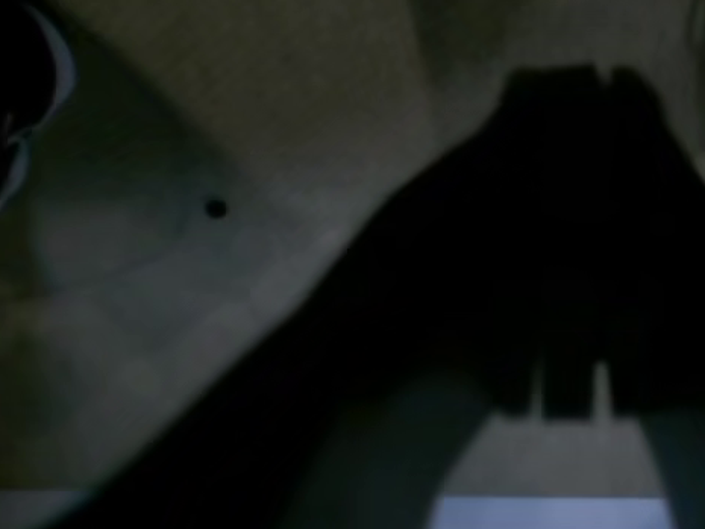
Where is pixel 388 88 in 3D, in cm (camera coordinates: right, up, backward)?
(3.3, 15.8, -74.6)

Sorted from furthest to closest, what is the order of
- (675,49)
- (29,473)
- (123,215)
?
1. (29,473)
2. (123,215)
3. (675,49)

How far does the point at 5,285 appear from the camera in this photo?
1086 mm

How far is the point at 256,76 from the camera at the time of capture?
77.1 cm

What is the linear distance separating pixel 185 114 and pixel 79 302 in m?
0.351

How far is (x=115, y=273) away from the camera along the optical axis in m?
1.023

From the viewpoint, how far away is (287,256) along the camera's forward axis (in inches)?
37.11

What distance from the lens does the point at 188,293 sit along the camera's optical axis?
1024mm

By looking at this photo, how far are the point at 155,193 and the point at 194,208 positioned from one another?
4.0 cm

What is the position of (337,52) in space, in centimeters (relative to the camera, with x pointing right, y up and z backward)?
(-1.2, 18.6, -73.0)

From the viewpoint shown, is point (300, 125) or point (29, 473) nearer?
point (300, 125)

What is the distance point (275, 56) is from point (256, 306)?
0.353 m

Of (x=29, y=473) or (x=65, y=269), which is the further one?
(x=29, y=473)

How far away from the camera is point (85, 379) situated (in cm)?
120.4

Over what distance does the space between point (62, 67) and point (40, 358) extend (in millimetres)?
506

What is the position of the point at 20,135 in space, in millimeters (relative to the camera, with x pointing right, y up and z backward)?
(-294, 122, -839)

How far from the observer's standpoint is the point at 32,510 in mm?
1468

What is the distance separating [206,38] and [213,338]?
43.4 centimetres

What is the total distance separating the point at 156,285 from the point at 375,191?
1.031ft

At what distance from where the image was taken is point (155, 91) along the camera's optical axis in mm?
812

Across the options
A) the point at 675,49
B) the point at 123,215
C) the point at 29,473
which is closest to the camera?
the point at 675,49

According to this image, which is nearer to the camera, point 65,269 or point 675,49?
point 675,49

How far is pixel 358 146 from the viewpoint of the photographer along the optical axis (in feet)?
2.635
